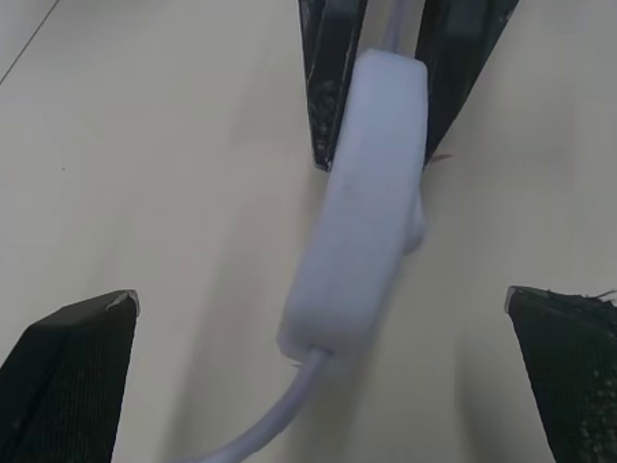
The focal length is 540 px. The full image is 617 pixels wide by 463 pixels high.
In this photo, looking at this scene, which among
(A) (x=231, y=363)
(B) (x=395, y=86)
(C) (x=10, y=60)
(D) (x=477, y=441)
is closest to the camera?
(B) (x=395, y=86)

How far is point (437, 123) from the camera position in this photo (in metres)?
0.104

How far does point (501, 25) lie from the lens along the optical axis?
0.104m

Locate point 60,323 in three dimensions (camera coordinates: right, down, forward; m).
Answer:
(-0.036, 0.013, 0.075)

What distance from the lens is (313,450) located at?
14.5 cm

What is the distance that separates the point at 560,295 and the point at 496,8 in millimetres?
53

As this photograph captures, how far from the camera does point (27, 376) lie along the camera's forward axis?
2.53 inches

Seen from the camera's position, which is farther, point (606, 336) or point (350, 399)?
point (350, 399)

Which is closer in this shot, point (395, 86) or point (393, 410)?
point (395, 86)

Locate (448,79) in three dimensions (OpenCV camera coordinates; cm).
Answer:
(2.6, -2.8, 10.2)

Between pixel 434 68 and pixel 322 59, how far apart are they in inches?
0.82

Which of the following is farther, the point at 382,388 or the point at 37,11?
the point at 37,11

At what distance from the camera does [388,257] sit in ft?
0.267

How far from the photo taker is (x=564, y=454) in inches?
3.28

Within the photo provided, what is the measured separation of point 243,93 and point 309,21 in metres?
0.132

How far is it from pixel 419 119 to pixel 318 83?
2.0cm

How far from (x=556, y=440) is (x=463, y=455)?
0.179 feet

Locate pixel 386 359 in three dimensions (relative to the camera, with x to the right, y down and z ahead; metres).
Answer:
(0.022, 0.037, 0.153)

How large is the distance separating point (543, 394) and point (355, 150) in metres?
0.051

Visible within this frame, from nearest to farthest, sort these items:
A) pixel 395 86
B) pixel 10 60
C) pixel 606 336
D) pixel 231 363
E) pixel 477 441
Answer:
pixel 606 336 → pixel 395 86 → pixel 477 441 → pixel 231 363 → pixel 10 60

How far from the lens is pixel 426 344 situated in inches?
5.98

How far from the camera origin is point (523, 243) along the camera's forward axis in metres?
0.161

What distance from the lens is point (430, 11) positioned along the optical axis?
0.114 meters
